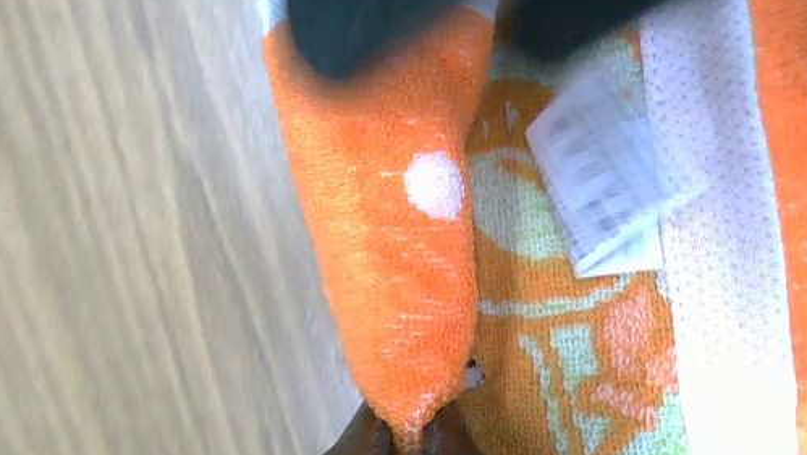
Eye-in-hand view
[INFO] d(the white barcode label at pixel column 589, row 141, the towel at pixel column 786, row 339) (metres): 0.058
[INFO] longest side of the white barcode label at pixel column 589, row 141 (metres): 0.040
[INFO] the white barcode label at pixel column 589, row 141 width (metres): 0.022
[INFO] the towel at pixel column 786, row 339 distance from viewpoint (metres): 0.132
